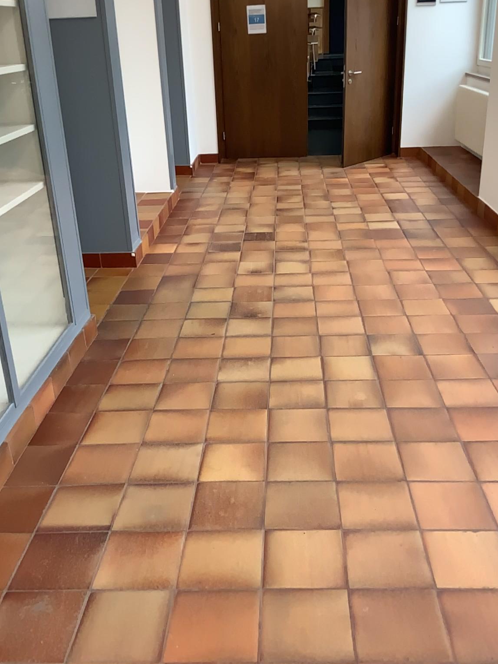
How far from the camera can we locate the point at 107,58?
4391mm

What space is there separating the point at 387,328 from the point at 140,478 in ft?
5.57

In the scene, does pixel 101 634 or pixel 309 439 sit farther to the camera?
pixel 309 439

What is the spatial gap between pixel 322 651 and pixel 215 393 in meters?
1.45

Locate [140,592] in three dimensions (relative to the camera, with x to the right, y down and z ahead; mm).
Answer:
(-312, 750, 2020)

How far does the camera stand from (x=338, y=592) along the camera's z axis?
198 cm

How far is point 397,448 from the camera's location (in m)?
2.63

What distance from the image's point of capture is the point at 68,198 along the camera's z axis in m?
3.39

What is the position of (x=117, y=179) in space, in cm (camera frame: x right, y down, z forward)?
(-88, -102, 461)

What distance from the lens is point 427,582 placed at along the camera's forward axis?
6.55 ft

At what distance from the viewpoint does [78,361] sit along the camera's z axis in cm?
343

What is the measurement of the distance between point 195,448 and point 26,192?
4.73 ft

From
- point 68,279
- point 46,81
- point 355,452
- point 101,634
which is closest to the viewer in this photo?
point 101,634

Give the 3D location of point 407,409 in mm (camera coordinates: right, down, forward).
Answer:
(665, 328, 2897)

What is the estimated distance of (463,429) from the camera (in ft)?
8.98

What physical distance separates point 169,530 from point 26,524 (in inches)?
18.9

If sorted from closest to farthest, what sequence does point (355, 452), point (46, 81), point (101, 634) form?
1. point (101, 634)
2. point (355, 452)
3. point (46, 81)

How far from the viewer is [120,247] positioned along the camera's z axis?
4758 millimetres

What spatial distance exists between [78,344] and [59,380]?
344 mm

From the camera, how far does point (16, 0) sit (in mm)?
2905

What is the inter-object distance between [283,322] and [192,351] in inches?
23.1

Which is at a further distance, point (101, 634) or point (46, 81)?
point (46, 81)
